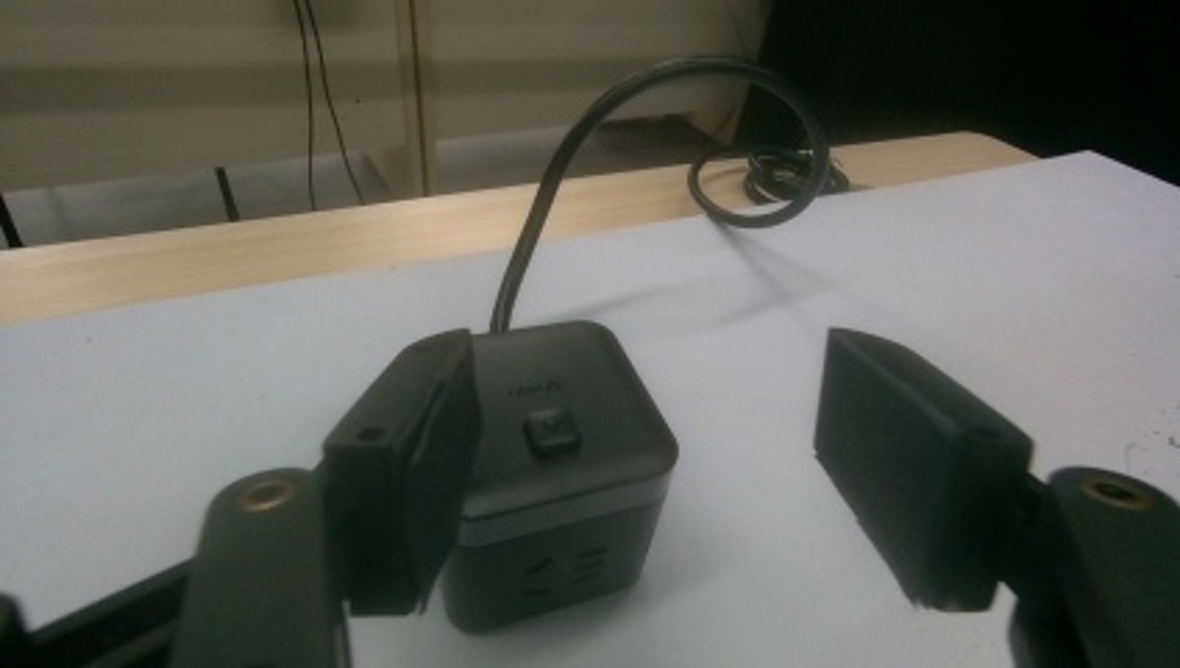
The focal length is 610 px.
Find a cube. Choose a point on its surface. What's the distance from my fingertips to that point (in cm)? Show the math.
Where the fingertips would meet: pixel (641, 374), depth ≈ 11.4 cm
Cube: pixel (563, 460), depth ≈ 14.2 cm
Ahead = object depth - fingertip depth = 14.2 - 11.4 = 2.8 cm
Right of the fingertips ≈ -1.6 cm
Down from the fingertips ≈ 2.2 cm
Total distance = √(ahead² + right² + down²) = √(2.8² + (-1.6)² + 2.2²) = 3.9 cm
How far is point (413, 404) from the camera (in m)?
0.080
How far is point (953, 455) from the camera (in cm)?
6.8
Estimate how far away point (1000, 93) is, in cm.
110.6
